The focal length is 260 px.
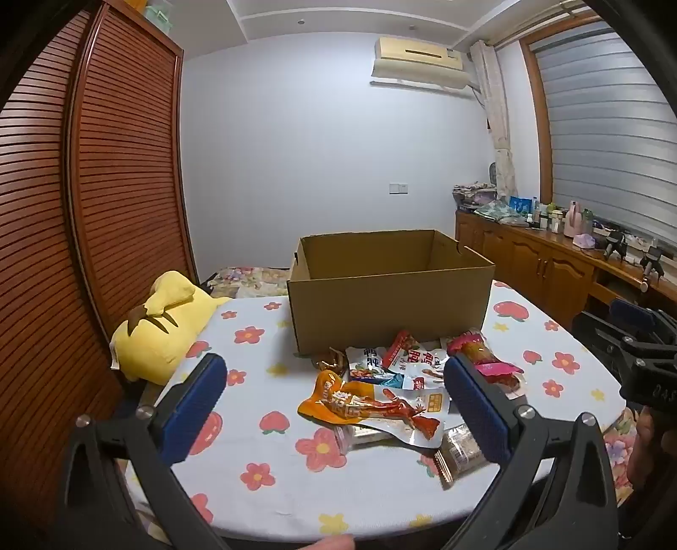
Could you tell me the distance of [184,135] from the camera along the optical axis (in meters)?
1.767

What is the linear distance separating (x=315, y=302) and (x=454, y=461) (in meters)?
0.254

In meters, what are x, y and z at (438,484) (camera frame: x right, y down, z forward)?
(0.095, 0.191, 0.174)

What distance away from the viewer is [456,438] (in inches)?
7.99

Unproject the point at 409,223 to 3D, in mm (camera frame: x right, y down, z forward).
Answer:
(664, -529, 2278)

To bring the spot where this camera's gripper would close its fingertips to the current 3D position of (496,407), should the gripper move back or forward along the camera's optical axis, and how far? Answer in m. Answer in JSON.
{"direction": "back", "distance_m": 0.065}

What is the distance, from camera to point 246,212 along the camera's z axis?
210.8 cm

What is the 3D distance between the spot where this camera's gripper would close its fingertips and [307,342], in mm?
247

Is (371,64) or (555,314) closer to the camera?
(555,314)

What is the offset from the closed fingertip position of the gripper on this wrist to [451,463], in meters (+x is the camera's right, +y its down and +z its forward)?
(0.109, 0.138, 0.054)

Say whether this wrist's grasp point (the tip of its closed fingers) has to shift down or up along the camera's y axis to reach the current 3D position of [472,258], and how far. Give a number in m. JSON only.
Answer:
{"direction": "up", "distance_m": 0.073}

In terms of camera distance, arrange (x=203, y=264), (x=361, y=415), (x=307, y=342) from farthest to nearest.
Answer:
(x=203, y=264) → (x=307, y=342) → (x=361, y=415)

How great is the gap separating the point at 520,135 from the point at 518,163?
25.9 cm

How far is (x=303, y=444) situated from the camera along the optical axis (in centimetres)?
23.5

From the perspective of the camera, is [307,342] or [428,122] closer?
[307,342]

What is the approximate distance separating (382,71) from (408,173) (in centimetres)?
95.9

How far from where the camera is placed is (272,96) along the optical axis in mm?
1747

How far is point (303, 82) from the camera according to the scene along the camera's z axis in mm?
1720

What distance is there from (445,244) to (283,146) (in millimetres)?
1893

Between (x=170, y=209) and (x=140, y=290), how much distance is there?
0.455 meters

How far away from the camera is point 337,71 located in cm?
170.3

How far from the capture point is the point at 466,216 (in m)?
2.068

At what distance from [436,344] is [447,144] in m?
2.294

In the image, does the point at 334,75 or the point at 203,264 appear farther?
the point at 203,264

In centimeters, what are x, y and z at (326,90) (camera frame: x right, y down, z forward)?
(-9.5, -161.3, 176.8)

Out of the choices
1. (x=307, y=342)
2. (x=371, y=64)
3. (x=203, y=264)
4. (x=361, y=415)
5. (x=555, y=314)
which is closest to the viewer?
(x=361, y=415)

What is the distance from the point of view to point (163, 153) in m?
0.905
